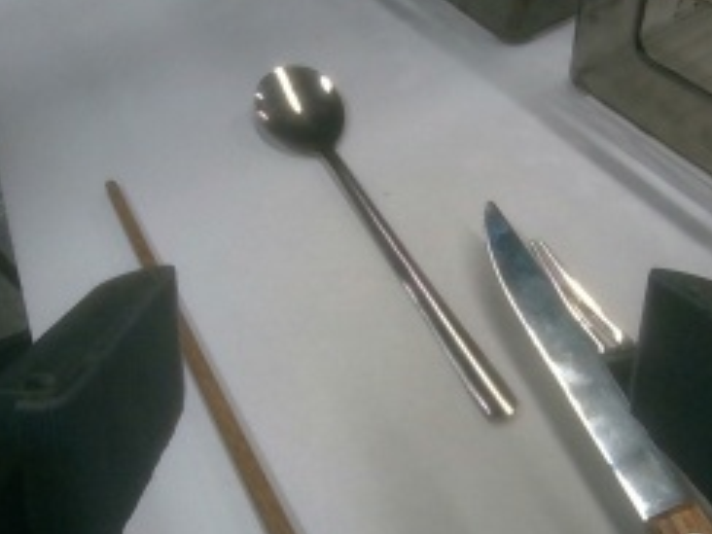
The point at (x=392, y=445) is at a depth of 0.19 m.
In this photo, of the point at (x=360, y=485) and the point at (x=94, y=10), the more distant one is the point at (x=94, y=10).
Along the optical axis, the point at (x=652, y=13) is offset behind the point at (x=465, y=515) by 0.04 m.
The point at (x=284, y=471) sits 0.19 m from the camera.
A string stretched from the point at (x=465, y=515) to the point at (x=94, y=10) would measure 0.34 m.
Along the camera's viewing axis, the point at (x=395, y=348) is 0.21 m out.
